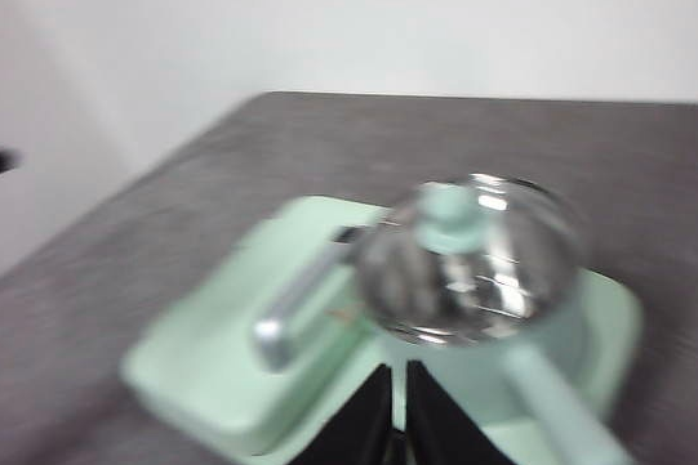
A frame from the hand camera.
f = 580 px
(1) Question for the scene: gripper goes 6 inches ahead in its facing direction — is the steamer located at <471, 276> still beyond it?
Solution: Yes.
(2) what's the side-to-side gap from the fingers to the steamer located at <471, 276>
[inches]
Solution: Right: 2.0 inches.
